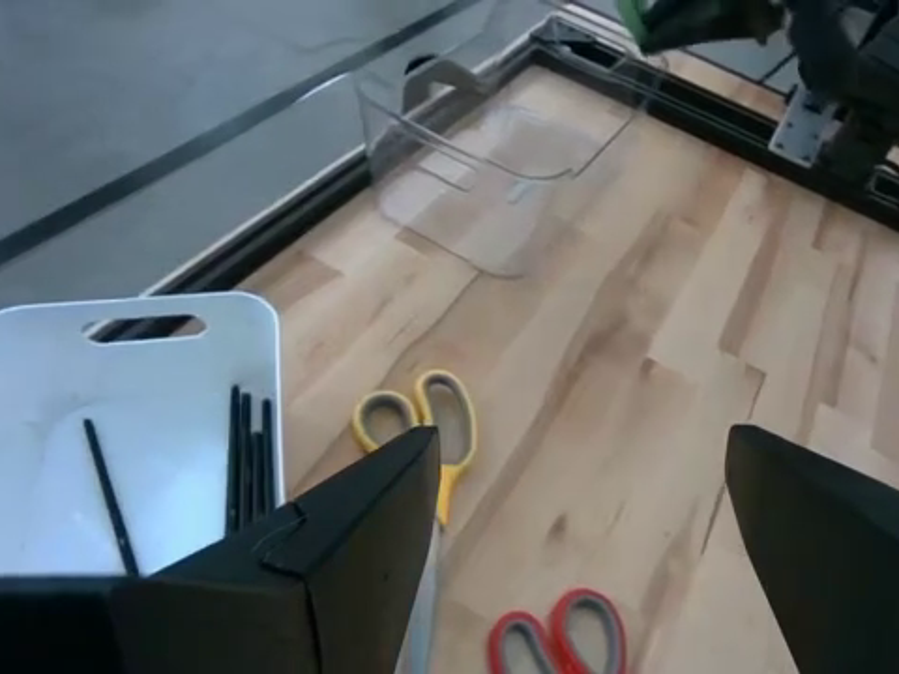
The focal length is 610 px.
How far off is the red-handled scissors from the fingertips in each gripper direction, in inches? left: 0.0 in, then down: 7.9 in, then forward: 5.9 in
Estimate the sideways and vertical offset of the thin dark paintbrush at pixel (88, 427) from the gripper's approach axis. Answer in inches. left: 10.3 in, then down: 4.2 in
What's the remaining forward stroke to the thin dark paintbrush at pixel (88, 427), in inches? 8.1 in
